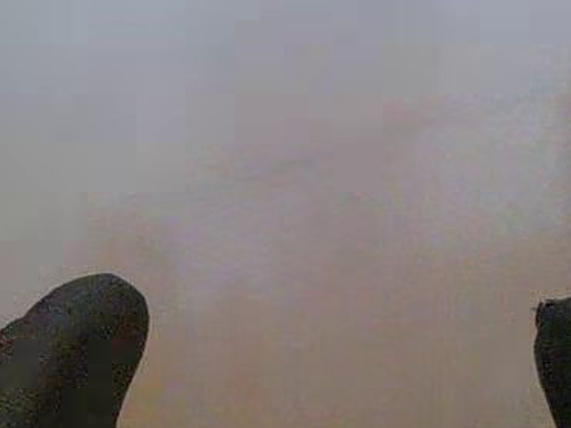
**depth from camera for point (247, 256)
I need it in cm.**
39cm.

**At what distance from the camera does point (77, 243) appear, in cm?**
36cm.

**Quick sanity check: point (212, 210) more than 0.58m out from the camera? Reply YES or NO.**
NO.

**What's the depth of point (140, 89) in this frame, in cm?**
32cm.

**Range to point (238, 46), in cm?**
32cm.

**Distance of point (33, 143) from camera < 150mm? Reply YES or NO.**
NO.

